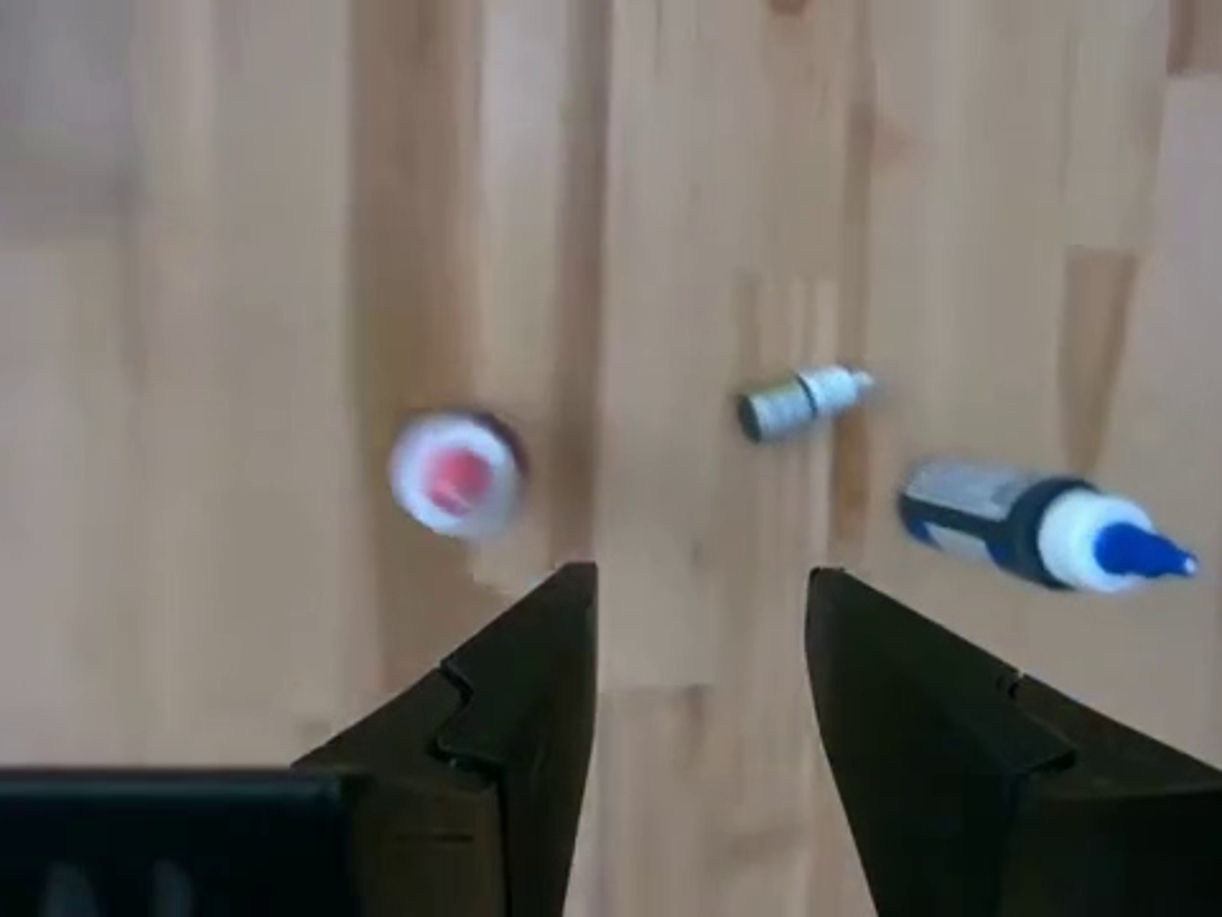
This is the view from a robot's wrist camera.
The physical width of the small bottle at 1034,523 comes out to 3.3 centimeters.
